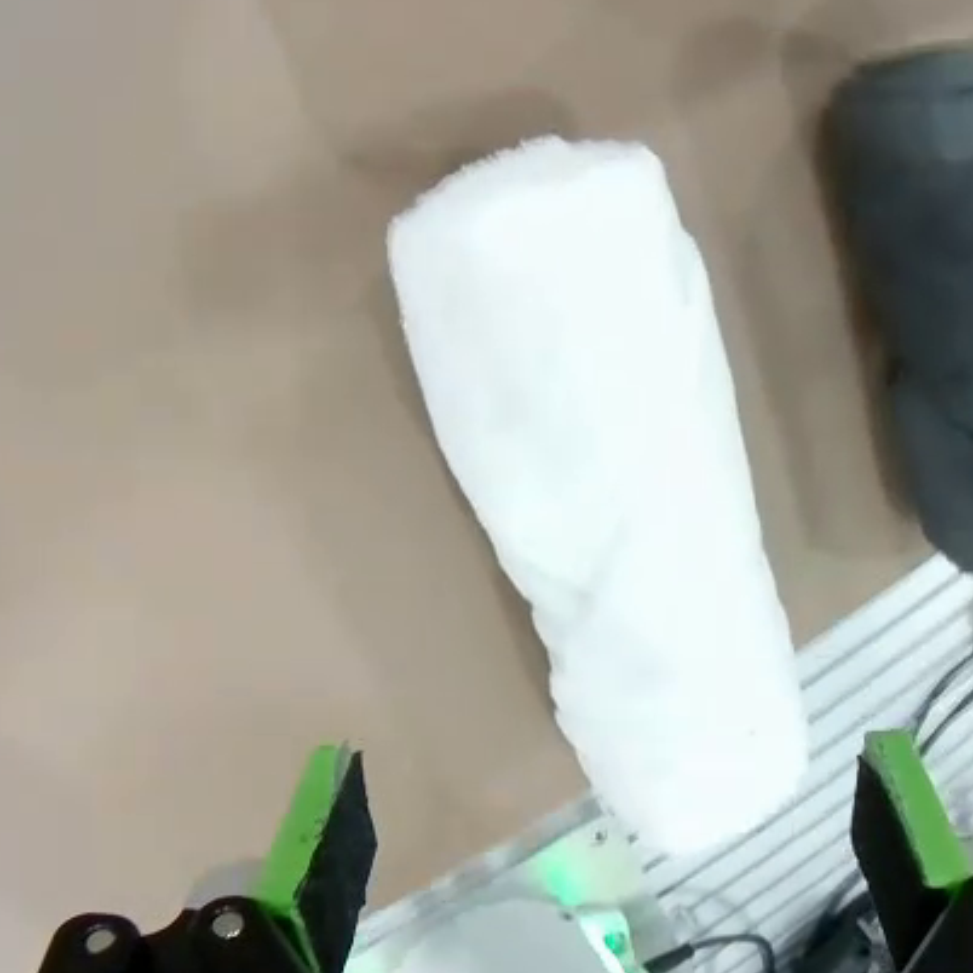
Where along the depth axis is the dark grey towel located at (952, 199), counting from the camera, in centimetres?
26.3 centimetres
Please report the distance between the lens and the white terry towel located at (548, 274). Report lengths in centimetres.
21.4 centimetres
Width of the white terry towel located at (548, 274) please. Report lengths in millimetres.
76 millimetres
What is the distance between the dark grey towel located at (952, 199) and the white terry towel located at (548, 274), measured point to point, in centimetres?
14.6 centimetres
